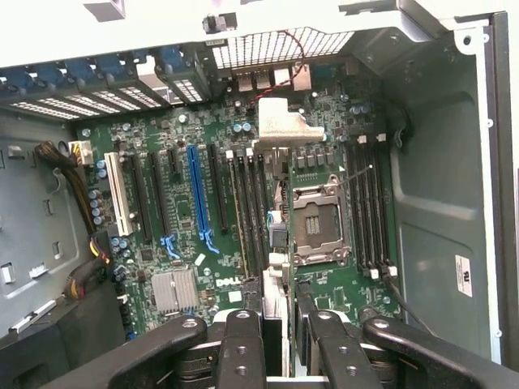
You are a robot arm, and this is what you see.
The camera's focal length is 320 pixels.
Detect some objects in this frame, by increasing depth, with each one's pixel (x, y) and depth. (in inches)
1. green motherboard: [201, 200], 13.1 in
2. metal CPU socket: [321, 229], 13.6 in

